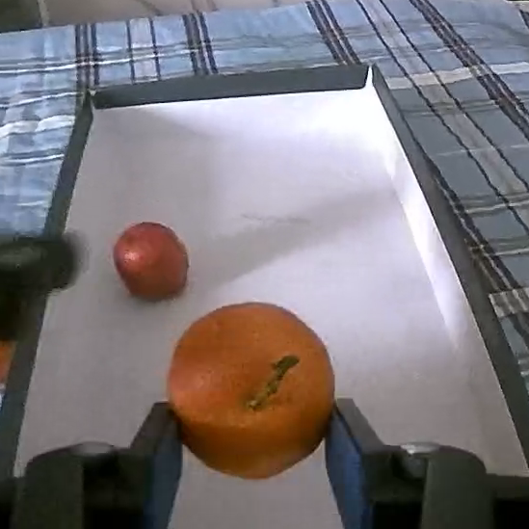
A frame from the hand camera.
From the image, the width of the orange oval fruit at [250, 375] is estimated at 32 mm.
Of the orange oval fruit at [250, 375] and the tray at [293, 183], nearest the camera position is the orange oval fruit.
